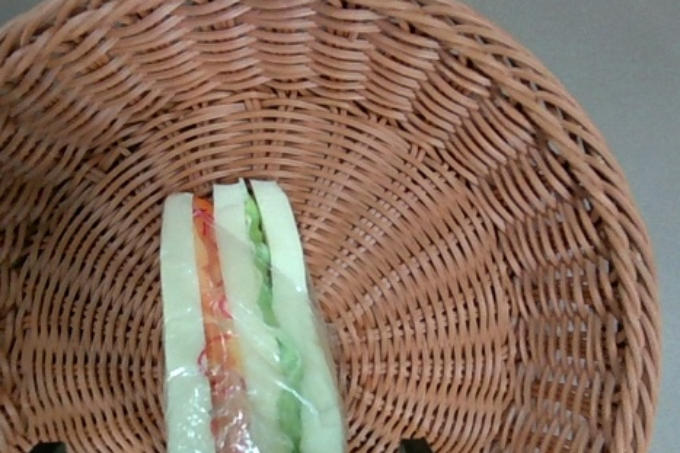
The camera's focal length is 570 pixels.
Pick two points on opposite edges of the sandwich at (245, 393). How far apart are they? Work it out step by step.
Actual span ≈ 4.9 cm
Edge pixels: (165, 397), (337, 390)
Span in pixels = √((337 - 165)² + (397 - 390)²) = 172 px
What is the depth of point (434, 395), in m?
0.244
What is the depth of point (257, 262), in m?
0.186
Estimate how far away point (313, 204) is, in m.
0.234
